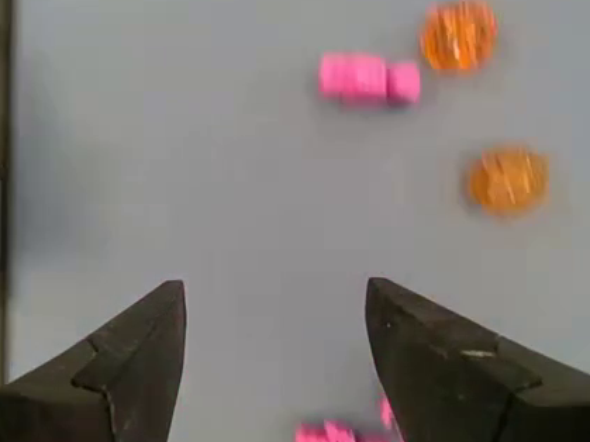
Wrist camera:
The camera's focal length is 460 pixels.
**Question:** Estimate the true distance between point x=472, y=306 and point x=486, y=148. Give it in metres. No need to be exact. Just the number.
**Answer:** 0.06

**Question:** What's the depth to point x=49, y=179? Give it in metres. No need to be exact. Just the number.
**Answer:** 0.18

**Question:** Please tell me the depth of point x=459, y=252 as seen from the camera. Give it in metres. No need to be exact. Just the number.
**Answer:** 0.17

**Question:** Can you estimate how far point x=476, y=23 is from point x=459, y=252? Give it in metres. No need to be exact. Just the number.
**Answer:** 0.08

